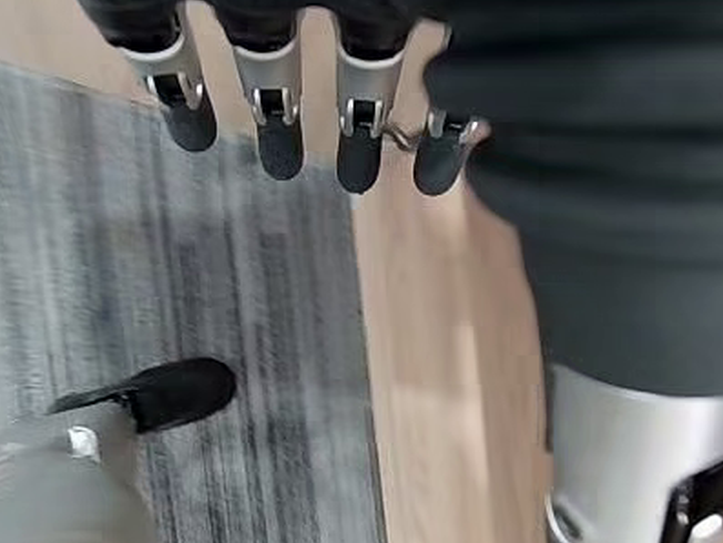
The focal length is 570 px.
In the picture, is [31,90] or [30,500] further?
[31,90]

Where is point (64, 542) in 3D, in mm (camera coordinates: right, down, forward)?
(-99, 90, 176)

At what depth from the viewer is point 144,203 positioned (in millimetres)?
593

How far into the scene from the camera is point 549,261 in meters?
0.06

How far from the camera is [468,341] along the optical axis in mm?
637

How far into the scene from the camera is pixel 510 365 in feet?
2.13

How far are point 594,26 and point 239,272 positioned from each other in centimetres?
59.2

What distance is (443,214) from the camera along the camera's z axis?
63.8 cm

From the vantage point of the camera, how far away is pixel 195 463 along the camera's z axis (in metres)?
0.59

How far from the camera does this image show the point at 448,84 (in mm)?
66

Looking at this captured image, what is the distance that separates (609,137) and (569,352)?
0.02 metres

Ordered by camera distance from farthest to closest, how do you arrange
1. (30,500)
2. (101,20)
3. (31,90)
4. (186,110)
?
(31,90)
(30,500)
(186,110)
(101,20)

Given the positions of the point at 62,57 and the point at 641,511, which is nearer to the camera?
the point at 641,511

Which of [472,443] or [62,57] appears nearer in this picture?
[62,57]

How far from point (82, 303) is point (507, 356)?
1.511 ft

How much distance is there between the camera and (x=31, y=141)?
1.838ft

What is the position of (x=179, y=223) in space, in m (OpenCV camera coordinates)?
(-0.195, -0.051, 0.604)

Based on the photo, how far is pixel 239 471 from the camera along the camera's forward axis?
602mm

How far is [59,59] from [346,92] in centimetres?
44.5

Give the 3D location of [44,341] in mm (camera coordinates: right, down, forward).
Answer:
(-317, 70, 545)

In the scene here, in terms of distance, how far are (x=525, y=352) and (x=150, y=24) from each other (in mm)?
601

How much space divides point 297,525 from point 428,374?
22.9 cm

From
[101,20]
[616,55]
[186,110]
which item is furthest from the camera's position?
[186,110]
